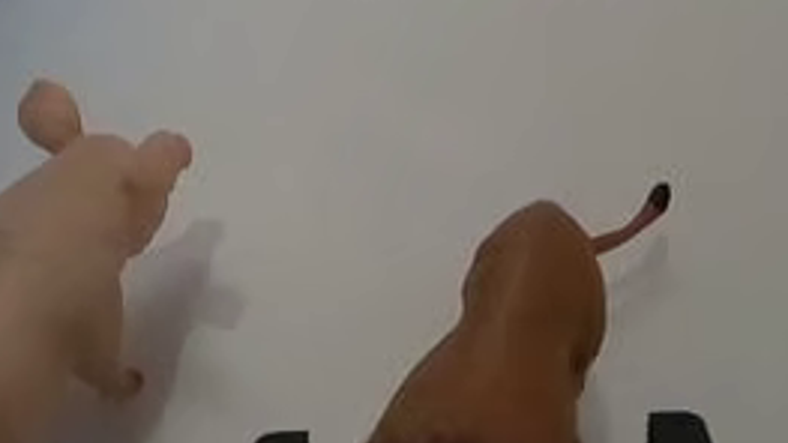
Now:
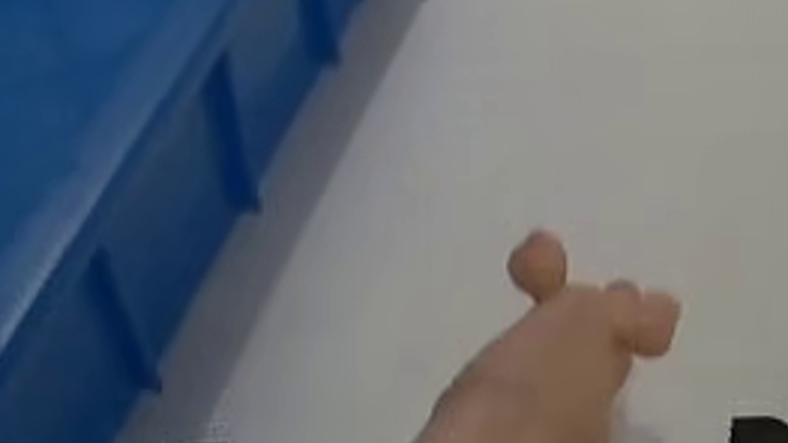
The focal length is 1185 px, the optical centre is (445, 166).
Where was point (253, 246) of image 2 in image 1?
out of view
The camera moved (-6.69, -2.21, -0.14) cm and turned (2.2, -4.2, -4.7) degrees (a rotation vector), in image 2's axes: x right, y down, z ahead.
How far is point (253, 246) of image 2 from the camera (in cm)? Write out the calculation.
In image 1: out of view, so can't triangulate
Depth: about 25.6 cm
